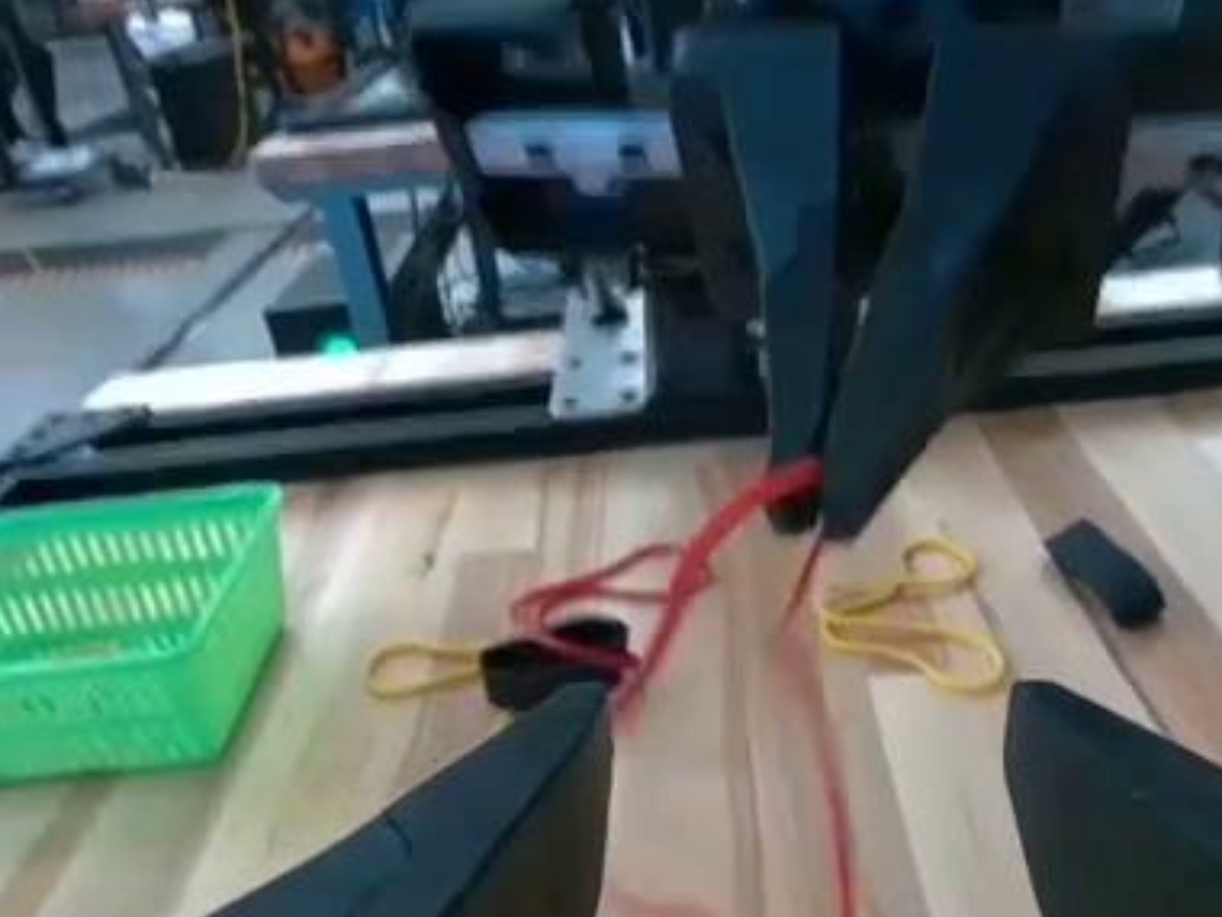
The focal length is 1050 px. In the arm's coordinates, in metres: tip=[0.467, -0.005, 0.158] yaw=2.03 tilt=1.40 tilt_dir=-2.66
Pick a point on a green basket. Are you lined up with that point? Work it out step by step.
Green basket: pixel (17, 596)
Spot straight below the gripper: below the image
Gap right in the image: about -0.323 m
Gap up in the image: about 0.277 m
Image right, in the arm's axes = (cos(yaw), sin(yaw)) = (cos(2.03), sin(2.03)) = (-0.443, 0.896)
Image up, in the arm's axes = (-sin(yaw), cos(yaw)) = (-0.896, -0.443)
Move = gap right * image right + gap up * image up = -0.323 * (-0.443, 0.896) + 0.277 * (-0.896, -0.443) = (-0.105, -0.412) m
Goal = tip + move = (0.467, -0.005) + (-0.105, -0.412) = (0.362, -0.417) m
Distance to move = sqrt((-0.105)^2 + (-0.412)^2) = 0.425 m
Lined up (within 0.02 m)? 0.425 >= 0.02, so no
